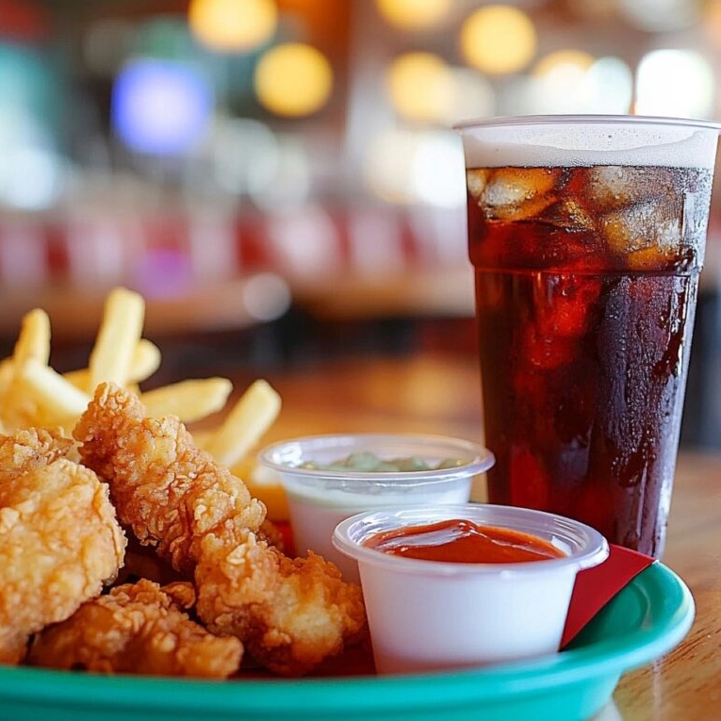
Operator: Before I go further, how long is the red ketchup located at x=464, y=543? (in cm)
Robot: ~5.2 cm
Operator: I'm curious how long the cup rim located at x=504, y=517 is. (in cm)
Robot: ~7.1 cm
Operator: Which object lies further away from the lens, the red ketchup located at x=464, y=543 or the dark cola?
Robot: the dark cola
